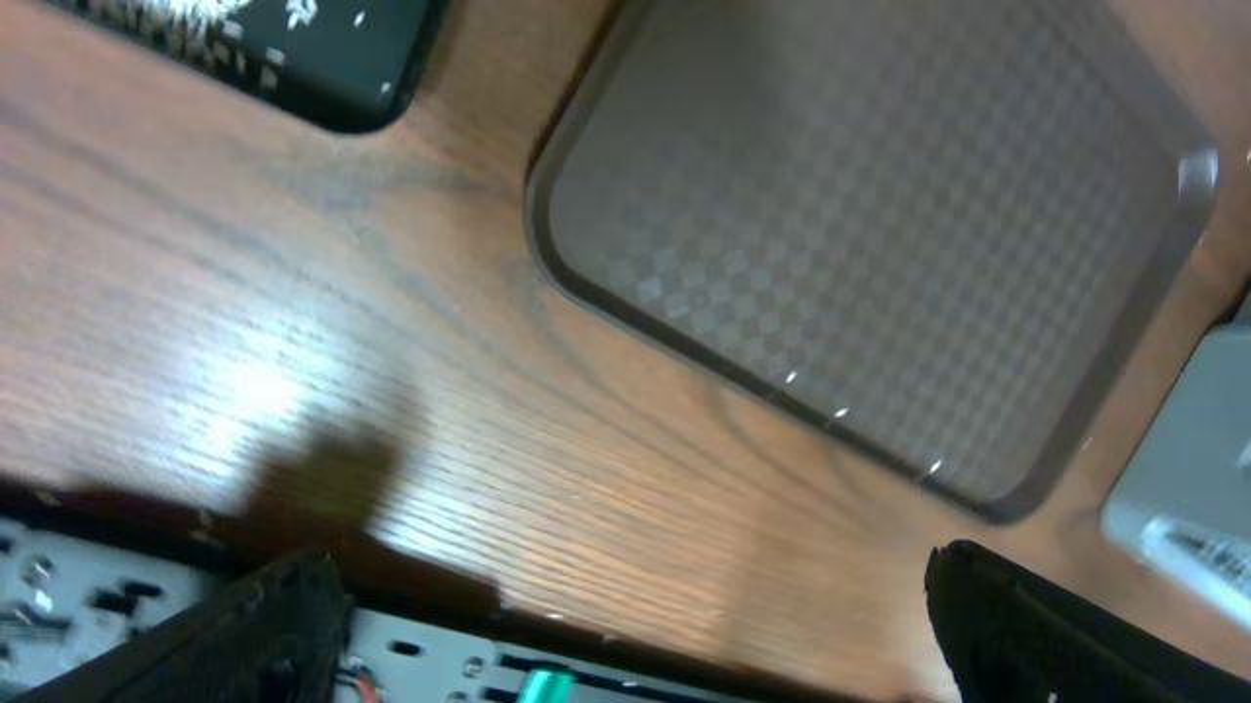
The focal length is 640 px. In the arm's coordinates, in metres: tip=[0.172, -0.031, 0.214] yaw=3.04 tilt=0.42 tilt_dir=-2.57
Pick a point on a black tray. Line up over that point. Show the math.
Black tray: pixel (870, 194)
Going straight down, the gripper lands at: (472, 334)
Gap right in the image ~ 0.220 m
Gap up in the image ~ 0.071 m
Image right, in the arm's axes = (cos(yaw), sin(yaw)) = (cos(3.04), sin(3.04)) = (-0.995, 0.101)
Image up, in the arm's axes = (-sin(yaw), cos(yaw)) = (-0.101, -0.995)
Move = gap right * image right + gap up * image up = 0.220 * (-0.995, 0.101) + 0.071 * (-0.101, -0.995) = (-0.226, -0.048) m
Goal = tip + move = (0.172, -0.031) + (-0.226, -0.048) = (-0.054, -0.079) m
Length of the move = sqrt((-0.226)**2 + (-0.048)**2) = 0.231 m
Lined up before the move (within 0.02 m)? 0.231 >= 0.02, so no
